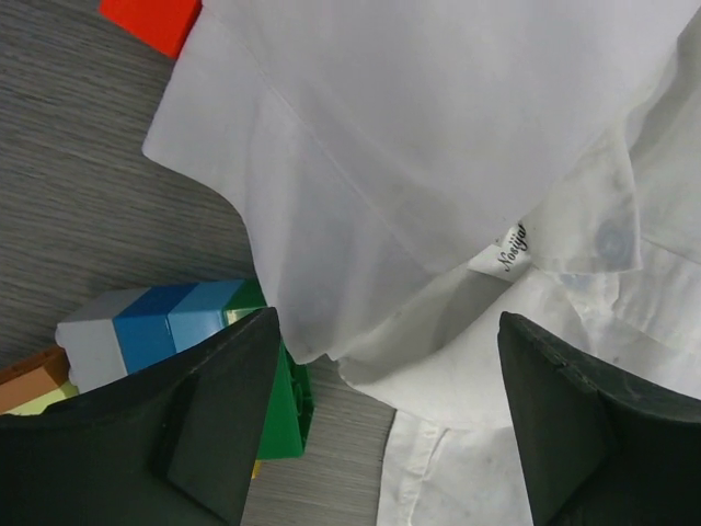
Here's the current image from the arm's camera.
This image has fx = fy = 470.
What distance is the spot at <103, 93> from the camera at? 7.0 inches
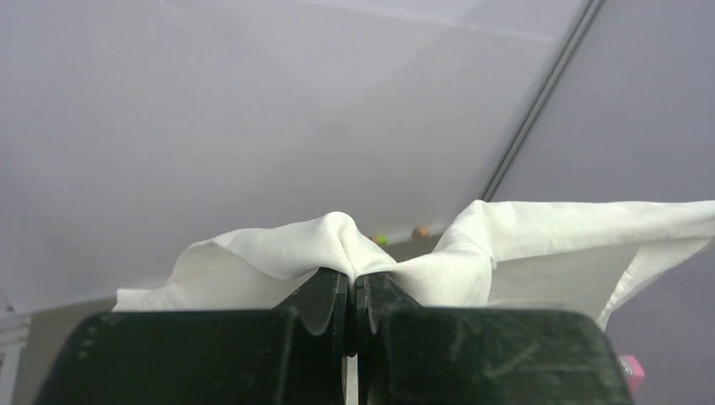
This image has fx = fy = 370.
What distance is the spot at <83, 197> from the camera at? 23.9 inches
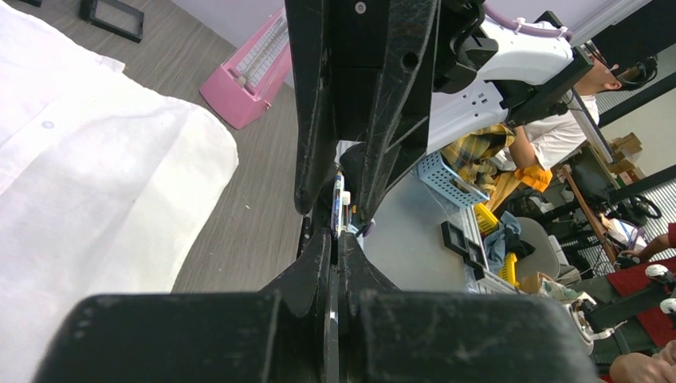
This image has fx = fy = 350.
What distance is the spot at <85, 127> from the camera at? 16.3 inches
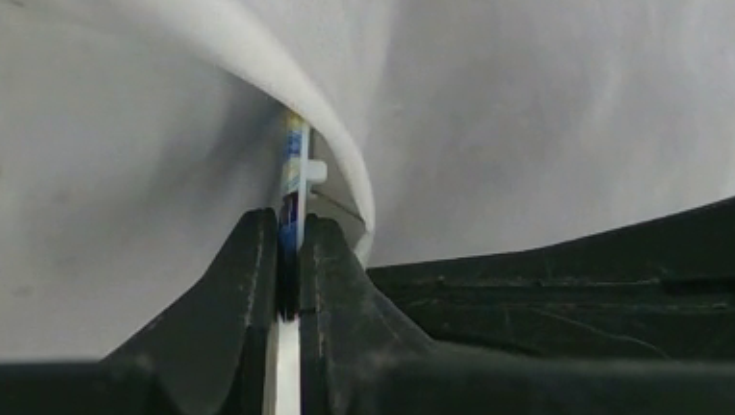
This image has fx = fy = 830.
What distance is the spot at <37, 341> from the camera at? 5.9 inches
